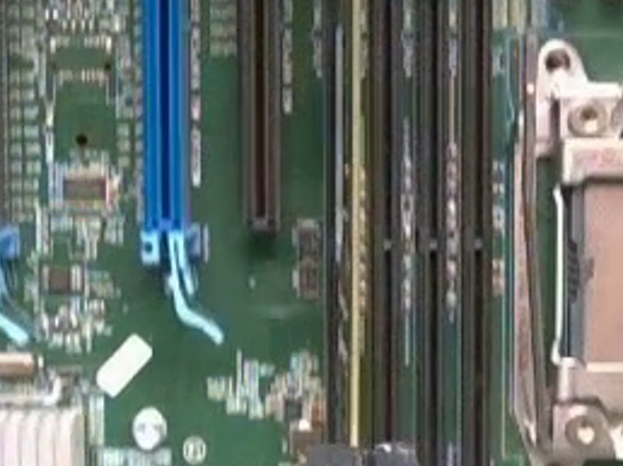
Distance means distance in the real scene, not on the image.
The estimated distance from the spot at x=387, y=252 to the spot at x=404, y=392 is 3 centimeters.
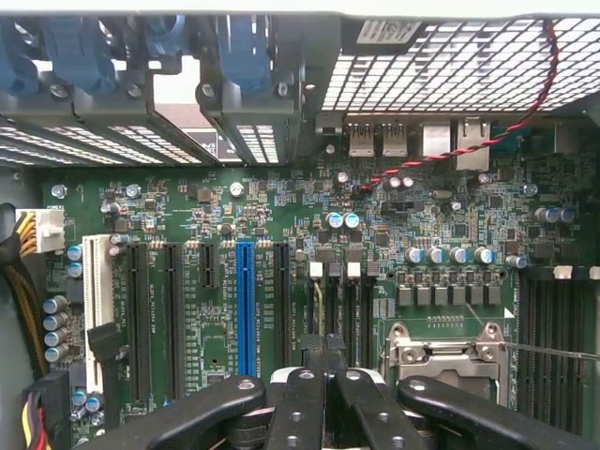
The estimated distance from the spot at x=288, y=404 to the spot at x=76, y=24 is 10 centimeters.
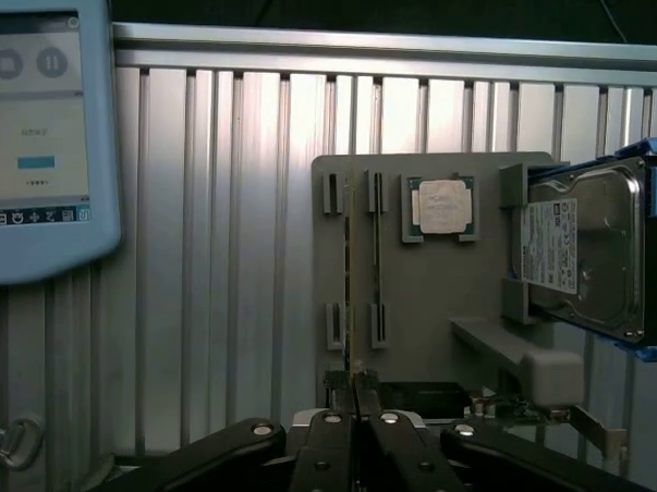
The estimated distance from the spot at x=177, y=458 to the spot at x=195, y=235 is 30 centimeters.
